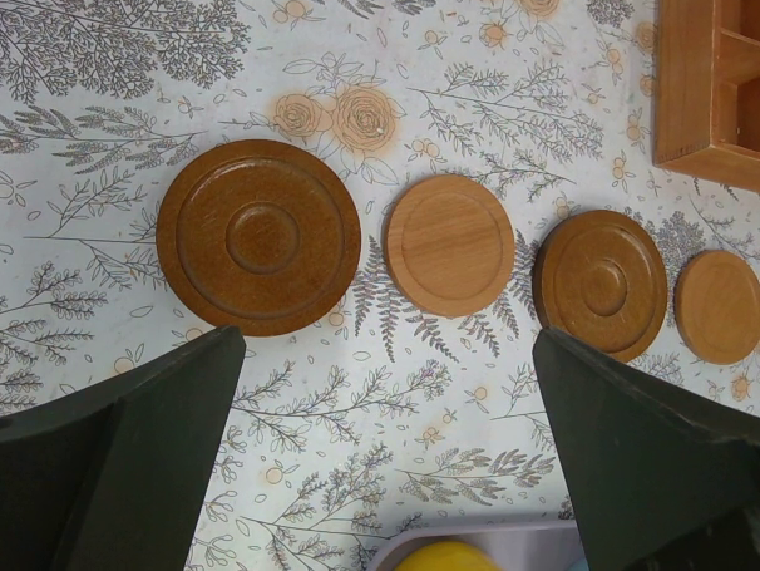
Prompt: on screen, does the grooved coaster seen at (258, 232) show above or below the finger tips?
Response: Above.

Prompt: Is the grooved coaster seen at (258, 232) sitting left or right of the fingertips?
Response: Left.

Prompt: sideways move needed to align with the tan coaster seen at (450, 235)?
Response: 3.7 cm to the right.

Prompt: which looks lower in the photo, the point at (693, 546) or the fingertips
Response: The point at (693, 546).

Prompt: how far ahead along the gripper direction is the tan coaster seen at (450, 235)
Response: 13.6 cm.

